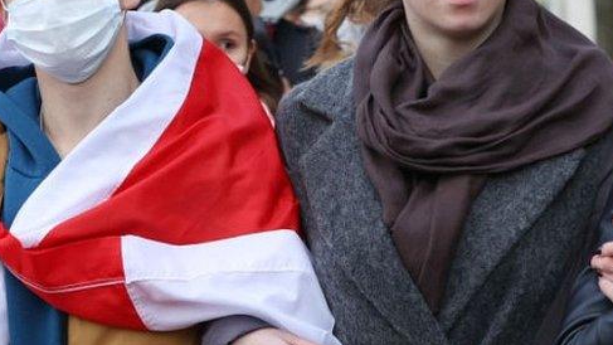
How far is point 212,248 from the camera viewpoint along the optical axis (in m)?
4.11

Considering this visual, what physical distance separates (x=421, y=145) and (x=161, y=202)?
0.57 meters

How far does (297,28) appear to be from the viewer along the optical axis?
8016mm

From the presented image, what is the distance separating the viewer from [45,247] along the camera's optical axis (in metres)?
4.01

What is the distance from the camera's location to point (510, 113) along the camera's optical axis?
13.5ft

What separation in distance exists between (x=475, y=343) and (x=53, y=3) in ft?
3.84

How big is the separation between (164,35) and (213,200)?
48 cm

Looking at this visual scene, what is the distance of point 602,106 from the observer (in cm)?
420

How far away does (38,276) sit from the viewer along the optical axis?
4.02 meters

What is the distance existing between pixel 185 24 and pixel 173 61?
0.16 metres

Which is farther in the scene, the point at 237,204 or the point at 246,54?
the point at 246,54

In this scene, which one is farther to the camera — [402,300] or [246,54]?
[246,54]

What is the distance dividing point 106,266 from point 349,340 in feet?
1.91

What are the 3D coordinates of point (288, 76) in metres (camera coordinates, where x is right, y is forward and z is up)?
(-0.07, 7.59, 0.38)

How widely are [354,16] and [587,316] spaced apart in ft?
8.07

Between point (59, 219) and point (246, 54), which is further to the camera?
point (246, 54)

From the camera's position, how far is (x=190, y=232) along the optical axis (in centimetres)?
413

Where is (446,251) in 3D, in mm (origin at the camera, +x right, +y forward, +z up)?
(299, 4111, -168)

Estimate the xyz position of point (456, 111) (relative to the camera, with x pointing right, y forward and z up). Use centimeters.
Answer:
(33, 419, 13)

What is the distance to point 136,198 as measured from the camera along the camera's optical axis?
407cm

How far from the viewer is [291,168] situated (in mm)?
4410
